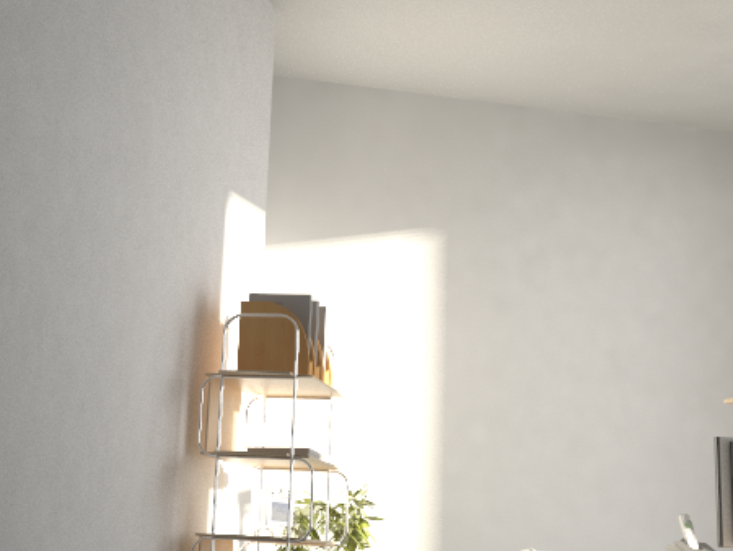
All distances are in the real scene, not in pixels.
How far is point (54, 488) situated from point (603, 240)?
4.03m

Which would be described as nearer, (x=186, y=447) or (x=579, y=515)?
(x=186, y=447)

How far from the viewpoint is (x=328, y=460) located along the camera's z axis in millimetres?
5087

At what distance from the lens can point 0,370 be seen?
3.24 meters

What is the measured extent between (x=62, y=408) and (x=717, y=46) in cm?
364

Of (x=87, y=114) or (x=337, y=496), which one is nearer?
(x=87, y=114)

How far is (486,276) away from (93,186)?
3297mm

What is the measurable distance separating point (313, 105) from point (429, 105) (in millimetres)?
575

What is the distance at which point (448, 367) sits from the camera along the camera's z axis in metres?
6.71

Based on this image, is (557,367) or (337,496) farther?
(557,367)

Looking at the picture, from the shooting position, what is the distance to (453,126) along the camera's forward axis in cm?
693

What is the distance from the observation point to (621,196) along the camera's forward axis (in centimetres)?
713

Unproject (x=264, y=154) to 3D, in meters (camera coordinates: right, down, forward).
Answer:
(-0.40, -0.48, 5.71)

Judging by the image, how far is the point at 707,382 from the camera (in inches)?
279

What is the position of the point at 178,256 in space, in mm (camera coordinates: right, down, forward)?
(-598, -59, 4574)

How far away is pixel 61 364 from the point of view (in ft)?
11.8

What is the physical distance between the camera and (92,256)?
381 cm

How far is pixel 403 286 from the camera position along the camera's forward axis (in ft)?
22.0

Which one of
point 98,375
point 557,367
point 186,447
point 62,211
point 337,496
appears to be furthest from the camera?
point 557,367

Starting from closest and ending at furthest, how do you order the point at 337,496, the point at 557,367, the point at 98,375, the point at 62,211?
the point at 62,211
the point at 98,375
the point at 337,496
the point at 557,367

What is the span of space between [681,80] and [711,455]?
178cm

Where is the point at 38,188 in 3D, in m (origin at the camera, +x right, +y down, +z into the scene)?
(-0.79, -0.21, 3.44)

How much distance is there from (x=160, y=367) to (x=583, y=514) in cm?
298
